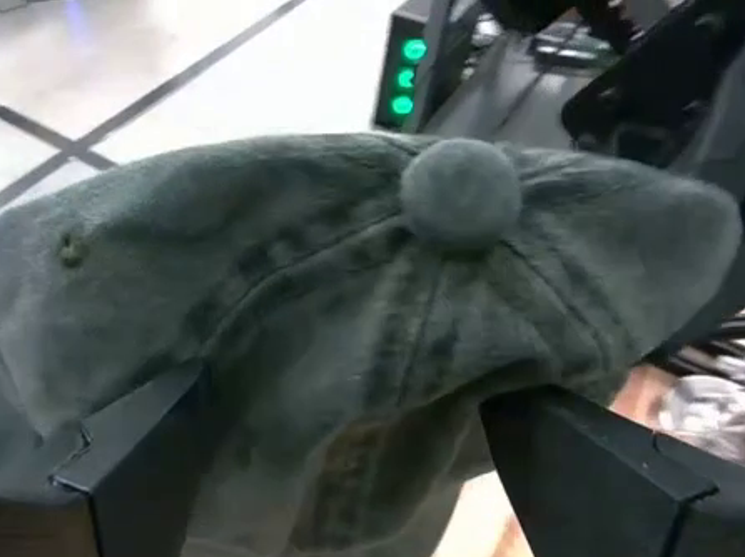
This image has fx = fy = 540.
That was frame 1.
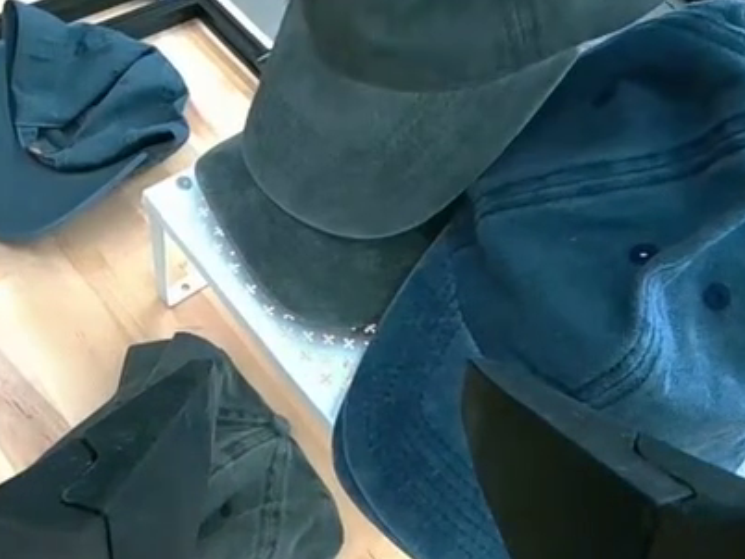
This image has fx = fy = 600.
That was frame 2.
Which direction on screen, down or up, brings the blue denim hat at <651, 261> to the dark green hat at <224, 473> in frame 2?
Down.

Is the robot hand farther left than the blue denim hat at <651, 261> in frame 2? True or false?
True.

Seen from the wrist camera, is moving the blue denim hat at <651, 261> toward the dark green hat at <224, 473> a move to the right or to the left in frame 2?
Left.

